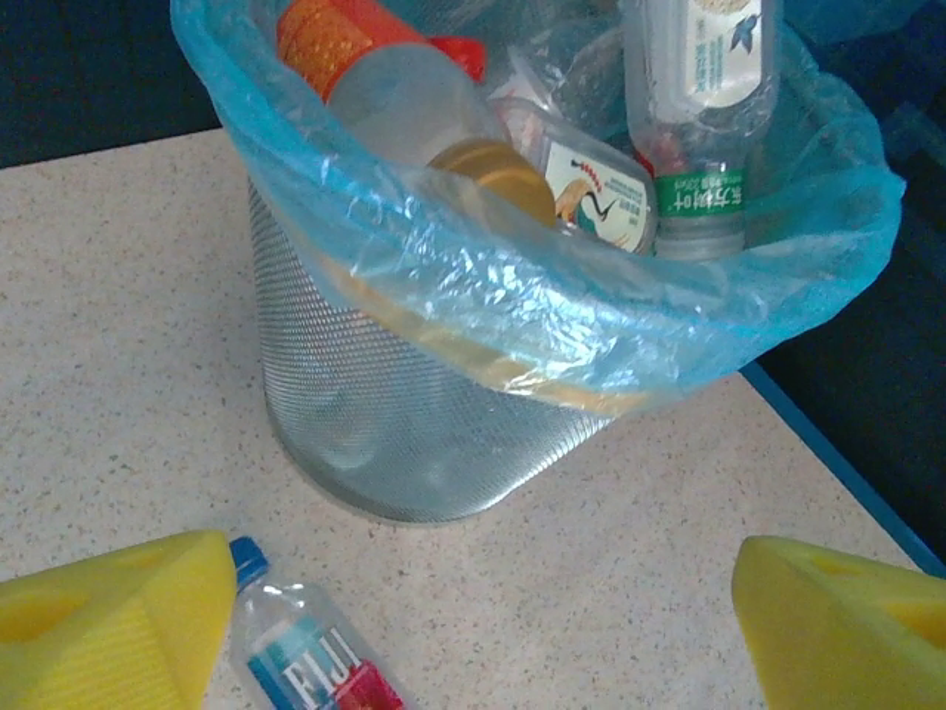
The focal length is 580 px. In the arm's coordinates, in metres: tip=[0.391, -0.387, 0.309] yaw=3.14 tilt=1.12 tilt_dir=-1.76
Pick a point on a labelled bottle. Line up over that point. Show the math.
Labelled bottle: at (300, 654)
Where the gripper would land: (302, 696)
Error right in the image ≈ -0.004 m
Error up in the image ≈ 0.021 m
Image right, in the arm's axes = (cos(yaw), sin(yaw)) = (cos(3.14), sin(3.14)) = (-1.000, 0.002)
Image up, in the arm's axes = (-sin(yaw), cos(yaw)) = (-0.002, -1.000)
Move = error right × image right + error up × image up = -0.004 × (-1.000, 0.002) + 0.021 × (-0.002, -1.000) = (0.004, -0.021) m
Goal = tip + move = (0.391, -0.387) + (0.004, -0.021) = (0.395, -0.408) m
Distance to move = √(0.004² + (-0.021)²) = 0.021 m
Already lined up (within 0.02 m)? 0.021 ≥ 0.02, so no
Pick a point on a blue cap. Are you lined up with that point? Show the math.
Blue cap: at (252, 562)
Where the gripper would land: (302, 696)
Error right in the image ≈ -0.041 m
Error up in the image ≈ 0.062 m
Image right, in the arm's axes = (cos(yaw), sin(yaw)) = (cos(3.14), sin(3.14)) = (-1.000, 0.002)
Image up, in the arm's axes = (-sin(yaw), cos(yaw)) = (-0.002, -1.000)
Move = error right × image right + error up × image up = -0.041 × (-1.000, 0.002) + 0.062 × (-0.002, -1.000) = (0.041, -0.062) m
Goal = tip + move = (0.391, -0.387) + (0.041, -0.062) = (0.432, -0.449) m
Distance to move = √(0.041² + (-0.062)²) = 0.074 m
Lined up (within 0.02 m)? 0.074 ≥ 0.02, so no
